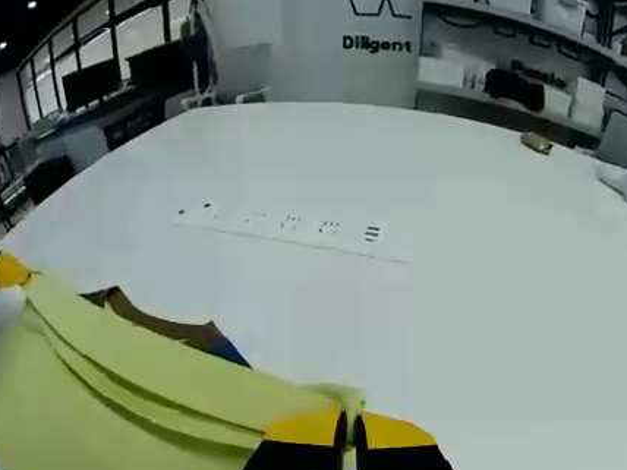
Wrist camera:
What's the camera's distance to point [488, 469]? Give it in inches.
4.5 inches.

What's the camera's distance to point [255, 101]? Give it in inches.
70.5 inches.

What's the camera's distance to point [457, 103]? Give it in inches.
75.1 inches.

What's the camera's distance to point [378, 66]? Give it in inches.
81.6 inches.

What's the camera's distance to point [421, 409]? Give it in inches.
6.0 inches.

